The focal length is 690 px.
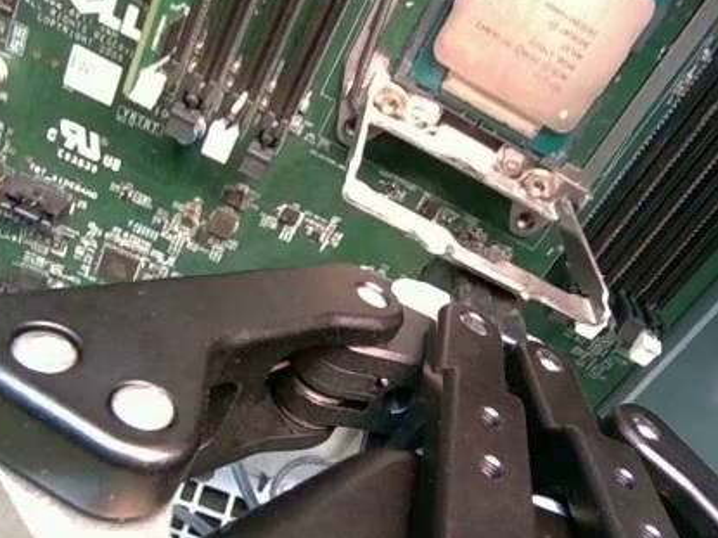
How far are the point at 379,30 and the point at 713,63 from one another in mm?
86

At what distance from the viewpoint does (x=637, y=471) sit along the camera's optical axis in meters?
0.096

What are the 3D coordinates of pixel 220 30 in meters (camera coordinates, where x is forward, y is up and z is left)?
(0.176, 0.059, 0.034)

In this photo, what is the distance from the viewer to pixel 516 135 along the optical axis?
0.182 meters

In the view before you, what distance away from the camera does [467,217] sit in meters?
0.200

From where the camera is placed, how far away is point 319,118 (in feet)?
0.621

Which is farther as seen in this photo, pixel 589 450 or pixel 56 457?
pixel 589 450

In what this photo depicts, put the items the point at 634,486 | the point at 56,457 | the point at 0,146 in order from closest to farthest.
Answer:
1. the point at 56,457
2. the point at 634,486
3. the point at 0,146

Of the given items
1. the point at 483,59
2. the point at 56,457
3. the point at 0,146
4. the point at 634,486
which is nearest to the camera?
the point at 56,457

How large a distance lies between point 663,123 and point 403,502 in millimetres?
144

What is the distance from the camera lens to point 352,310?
0.108 m

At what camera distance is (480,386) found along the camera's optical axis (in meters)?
0.099

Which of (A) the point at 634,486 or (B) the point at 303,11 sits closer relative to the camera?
(A) the point at 634,486

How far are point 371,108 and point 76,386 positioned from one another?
4.77 inches

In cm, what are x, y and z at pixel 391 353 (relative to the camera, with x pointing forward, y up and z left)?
(11.1, -1.4, -0.5)

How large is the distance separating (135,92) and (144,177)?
3.7 centimetres

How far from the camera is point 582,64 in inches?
6.63

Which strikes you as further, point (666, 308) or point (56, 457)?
point (666, 308)

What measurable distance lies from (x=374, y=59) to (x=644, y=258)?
3.81 inches

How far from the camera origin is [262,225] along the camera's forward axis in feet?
0.678

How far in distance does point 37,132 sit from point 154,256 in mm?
46

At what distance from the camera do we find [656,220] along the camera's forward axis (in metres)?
0.193

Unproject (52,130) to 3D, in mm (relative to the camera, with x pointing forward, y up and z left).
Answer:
(197, 38, 83)
